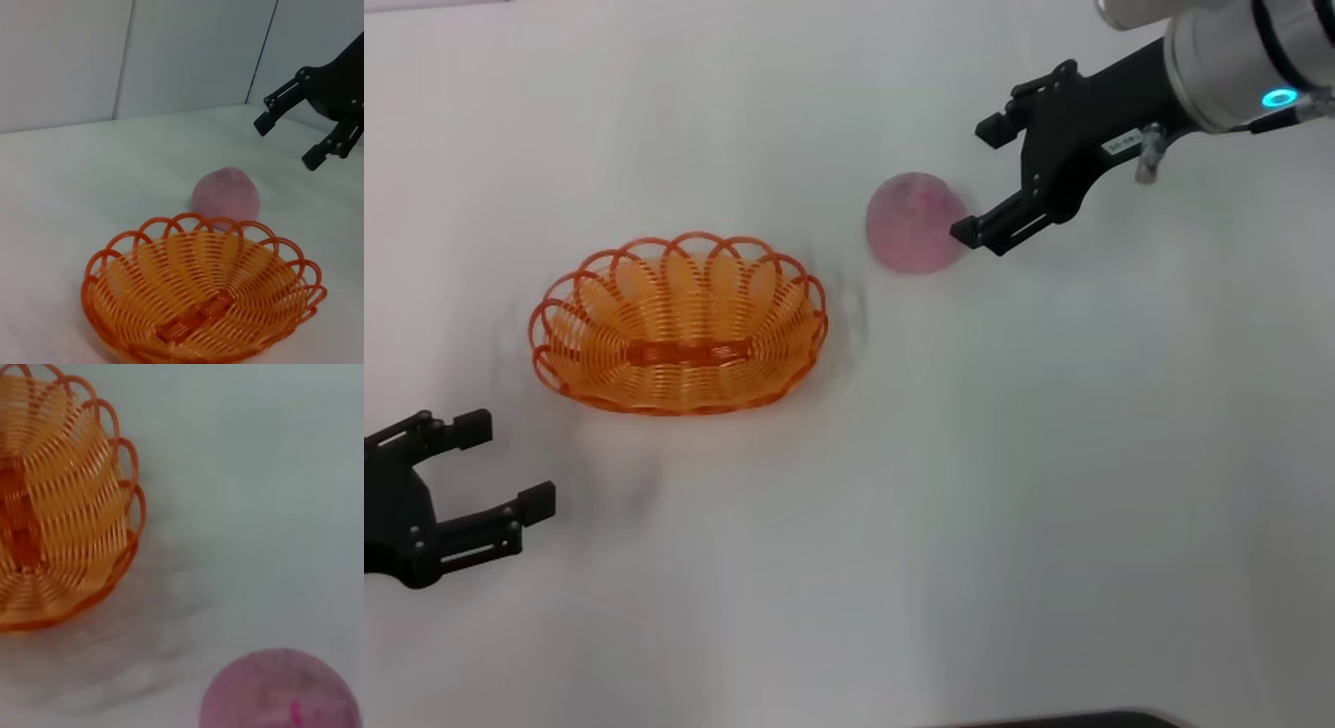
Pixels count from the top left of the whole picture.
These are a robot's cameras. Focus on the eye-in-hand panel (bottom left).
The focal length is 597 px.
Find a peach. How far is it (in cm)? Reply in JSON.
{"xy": [280, 693], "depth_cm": 23.5}
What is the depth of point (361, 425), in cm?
39.5
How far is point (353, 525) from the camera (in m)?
0.343
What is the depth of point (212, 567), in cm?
31.9
